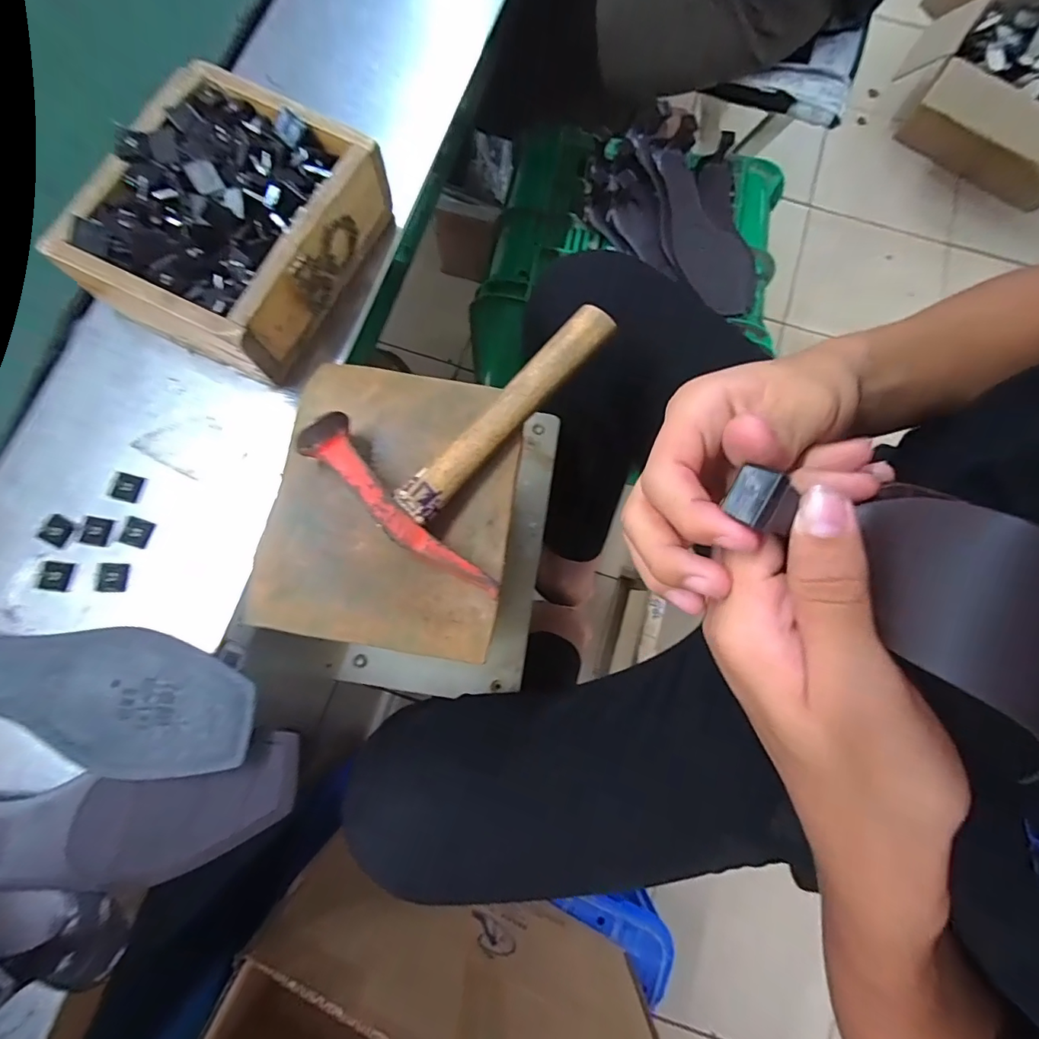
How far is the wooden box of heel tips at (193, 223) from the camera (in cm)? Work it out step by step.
Edges: (119, 142), (344, 292)
Actual span ≈ 19.8 cm
Span in the image = √((344 - 119)² + (292 - 142)²) = 270 px
Focal length ≈ 490 px
Distance from the camera = focal length × actual span / span in the image = 490 × 19.8 / 270 = 35.9 cm
